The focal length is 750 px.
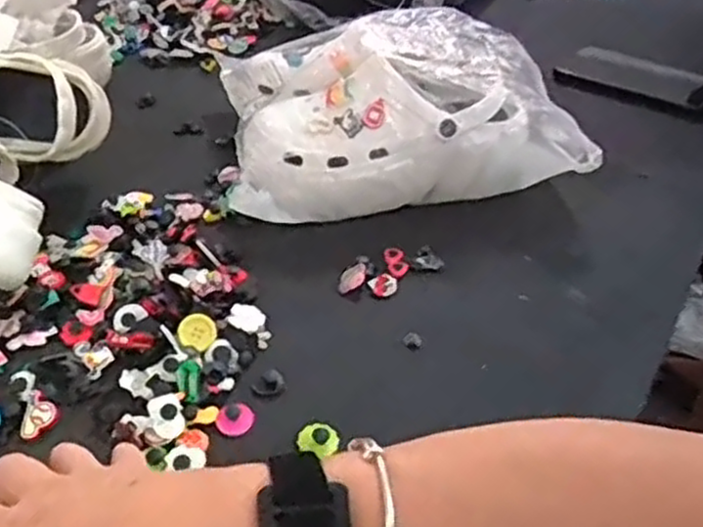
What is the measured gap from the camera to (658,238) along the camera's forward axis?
689 mm

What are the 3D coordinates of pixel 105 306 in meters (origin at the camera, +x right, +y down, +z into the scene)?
(-0.200, 0.035, 0.594)

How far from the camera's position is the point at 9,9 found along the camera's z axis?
790 mm

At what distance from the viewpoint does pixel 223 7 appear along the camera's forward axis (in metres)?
0.999

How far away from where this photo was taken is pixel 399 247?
65.6cm

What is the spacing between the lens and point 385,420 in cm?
53.6

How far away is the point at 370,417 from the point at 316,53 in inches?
15.42

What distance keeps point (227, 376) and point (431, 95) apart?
305 millimetres

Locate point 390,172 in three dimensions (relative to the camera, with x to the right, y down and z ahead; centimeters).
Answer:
(3.3, -8.2, 67.6)

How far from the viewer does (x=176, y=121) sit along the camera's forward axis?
0.835m

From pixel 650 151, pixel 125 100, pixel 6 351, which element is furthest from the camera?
pixel 125 100

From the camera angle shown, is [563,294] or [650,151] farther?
[650,151]

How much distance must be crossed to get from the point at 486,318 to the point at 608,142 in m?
0.275

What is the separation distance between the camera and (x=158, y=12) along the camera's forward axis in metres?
0.992

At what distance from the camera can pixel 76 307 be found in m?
0.593

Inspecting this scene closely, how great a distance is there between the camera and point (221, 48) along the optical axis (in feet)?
3.104

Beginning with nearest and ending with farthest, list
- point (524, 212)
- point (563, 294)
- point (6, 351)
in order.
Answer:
point (6, 351) → point (563, 294) → point (524, 212)

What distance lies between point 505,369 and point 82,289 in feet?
1.112

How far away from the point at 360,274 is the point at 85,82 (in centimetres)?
31.9

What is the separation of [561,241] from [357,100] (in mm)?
214

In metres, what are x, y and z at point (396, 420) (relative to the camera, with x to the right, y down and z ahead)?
(0.030, 0.109, 0.537)

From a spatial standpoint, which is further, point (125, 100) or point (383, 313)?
point (125, 100)
